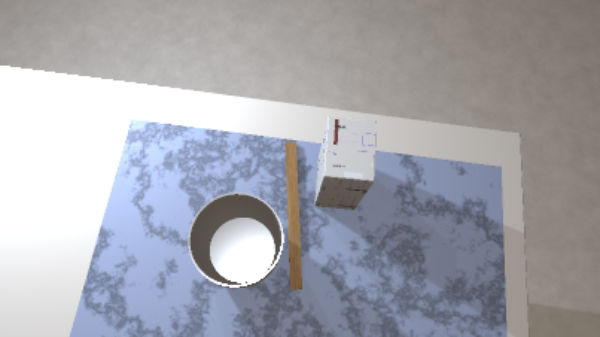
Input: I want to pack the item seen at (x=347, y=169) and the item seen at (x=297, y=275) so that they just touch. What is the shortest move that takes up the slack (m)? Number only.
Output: 0.025
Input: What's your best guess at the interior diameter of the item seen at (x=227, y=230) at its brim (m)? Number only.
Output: 0.119
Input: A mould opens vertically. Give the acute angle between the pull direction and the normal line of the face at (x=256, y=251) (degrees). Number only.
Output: 0
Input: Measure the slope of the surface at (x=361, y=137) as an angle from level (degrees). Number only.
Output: 0
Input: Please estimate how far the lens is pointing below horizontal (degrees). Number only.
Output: 69
